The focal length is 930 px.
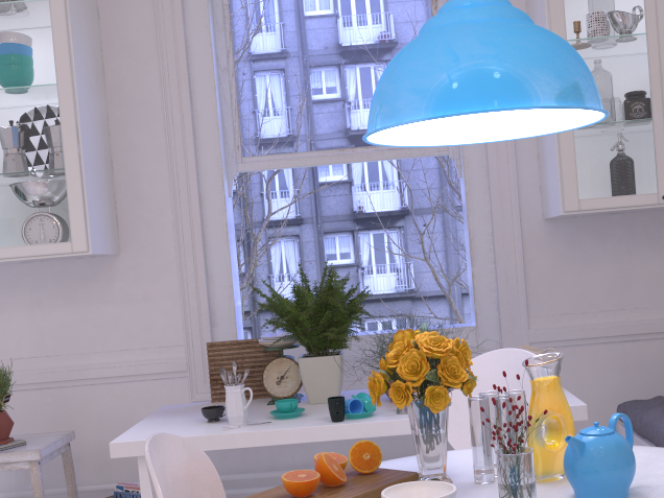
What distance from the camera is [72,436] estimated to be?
3747mm

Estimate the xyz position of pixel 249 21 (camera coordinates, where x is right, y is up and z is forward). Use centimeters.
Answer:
(-36, 99, 410)

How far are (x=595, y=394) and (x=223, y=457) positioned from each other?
1604 millimetres

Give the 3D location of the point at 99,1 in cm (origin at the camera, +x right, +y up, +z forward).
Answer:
(-97, 104, 398)

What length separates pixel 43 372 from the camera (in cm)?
396

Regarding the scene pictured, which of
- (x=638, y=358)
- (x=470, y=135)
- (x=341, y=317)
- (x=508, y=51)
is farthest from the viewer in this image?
(x=638, y=358)

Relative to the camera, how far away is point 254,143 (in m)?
4.09

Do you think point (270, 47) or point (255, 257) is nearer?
point (270, 47)

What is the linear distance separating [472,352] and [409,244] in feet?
11.0

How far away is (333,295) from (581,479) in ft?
5.31

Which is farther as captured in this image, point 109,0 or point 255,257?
point 255,257

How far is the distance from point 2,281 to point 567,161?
239 cm

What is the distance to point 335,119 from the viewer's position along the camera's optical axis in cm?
407

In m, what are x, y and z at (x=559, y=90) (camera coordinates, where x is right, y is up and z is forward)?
(0.47, 0.33, 1.92)

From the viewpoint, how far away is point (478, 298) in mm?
3925

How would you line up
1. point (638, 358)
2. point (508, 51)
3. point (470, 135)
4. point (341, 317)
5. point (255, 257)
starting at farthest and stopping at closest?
point (255, 257) > point (638, 358) > point (341, 317) > point (470, 135) > point (508, 51)

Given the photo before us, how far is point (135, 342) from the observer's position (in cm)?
396

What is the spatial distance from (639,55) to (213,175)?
1788 millimetres

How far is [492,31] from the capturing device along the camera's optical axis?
1.96m

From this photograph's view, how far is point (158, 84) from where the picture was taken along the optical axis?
3.96 m

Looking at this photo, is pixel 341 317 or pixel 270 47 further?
pixel 270 47

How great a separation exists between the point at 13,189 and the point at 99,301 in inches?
24.8

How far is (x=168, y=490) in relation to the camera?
1.74m
